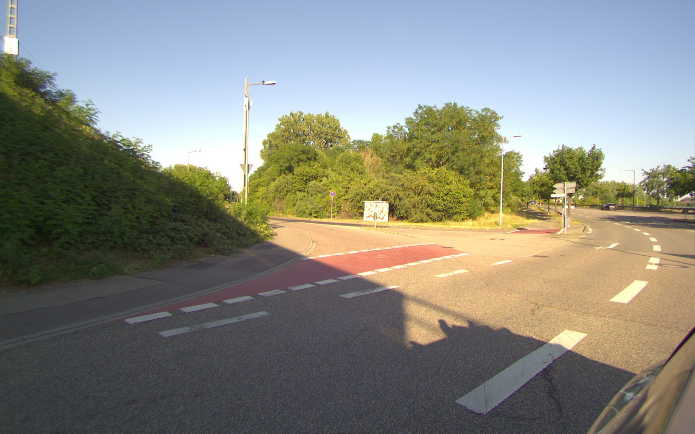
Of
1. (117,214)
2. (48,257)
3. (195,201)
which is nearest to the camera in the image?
(48,257)

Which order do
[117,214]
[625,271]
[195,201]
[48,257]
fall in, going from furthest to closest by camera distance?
[195,201]
[625,271]
[117,214]
[48,257]

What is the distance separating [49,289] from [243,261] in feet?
14.1

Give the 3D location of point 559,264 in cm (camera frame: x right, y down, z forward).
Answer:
(627, 144, 1040)

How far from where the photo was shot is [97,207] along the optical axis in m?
8.63

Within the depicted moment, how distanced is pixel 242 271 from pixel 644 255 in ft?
44.4

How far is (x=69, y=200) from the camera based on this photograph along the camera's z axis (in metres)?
7.87

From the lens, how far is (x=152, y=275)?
7514 mm

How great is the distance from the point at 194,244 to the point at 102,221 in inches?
102

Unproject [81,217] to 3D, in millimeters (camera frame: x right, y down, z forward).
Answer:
(-5594, 98, 7694)

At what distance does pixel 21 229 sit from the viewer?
21.6ft

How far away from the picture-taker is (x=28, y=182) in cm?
742

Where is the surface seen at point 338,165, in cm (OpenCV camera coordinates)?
(-49, -583, 4568)

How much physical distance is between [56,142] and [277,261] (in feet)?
20.2

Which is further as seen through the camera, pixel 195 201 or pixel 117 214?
pixel 195 201

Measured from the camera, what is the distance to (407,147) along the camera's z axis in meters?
49.8

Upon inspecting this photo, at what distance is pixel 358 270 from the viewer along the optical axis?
888cm

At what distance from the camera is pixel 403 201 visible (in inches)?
1427

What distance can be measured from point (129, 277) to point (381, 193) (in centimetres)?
3051

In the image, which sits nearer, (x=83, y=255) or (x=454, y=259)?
(x=83, y=255)

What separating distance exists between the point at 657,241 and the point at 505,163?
1028 inches

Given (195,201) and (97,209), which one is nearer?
(97,209)

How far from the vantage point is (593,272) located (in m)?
9.17
